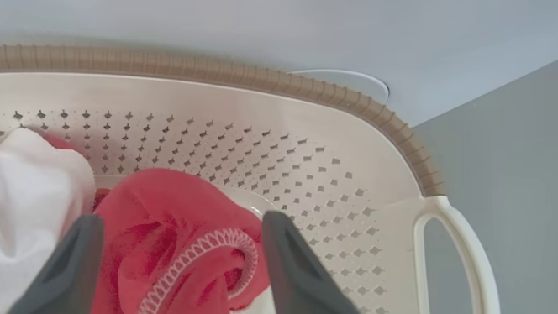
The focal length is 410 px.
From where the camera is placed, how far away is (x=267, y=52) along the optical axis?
0.27 m

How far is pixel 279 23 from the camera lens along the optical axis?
238 millimetres

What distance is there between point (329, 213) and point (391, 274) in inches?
1.96

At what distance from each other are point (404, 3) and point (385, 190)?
0.10 meters

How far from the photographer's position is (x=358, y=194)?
0.786 feet

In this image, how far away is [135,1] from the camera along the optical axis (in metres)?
0.20

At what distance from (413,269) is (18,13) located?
0.773 feet

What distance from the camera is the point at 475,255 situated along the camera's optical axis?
0.18m

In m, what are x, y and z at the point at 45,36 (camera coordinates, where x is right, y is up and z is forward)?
(-0.131, 0.070, 0.215)

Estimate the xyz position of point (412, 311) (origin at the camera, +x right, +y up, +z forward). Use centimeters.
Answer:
(6.1, -7.3, 20.5)

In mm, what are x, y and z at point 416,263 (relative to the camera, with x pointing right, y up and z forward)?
(64, -51, 209)

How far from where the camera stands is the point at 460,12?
24.7 cm

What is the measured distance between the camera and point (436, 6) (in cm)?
23.9

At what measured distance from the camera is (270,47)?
0.858 feet

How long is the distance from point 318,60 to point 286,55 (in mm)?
22

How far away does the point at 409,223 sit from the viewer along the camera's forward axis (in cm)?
21.4
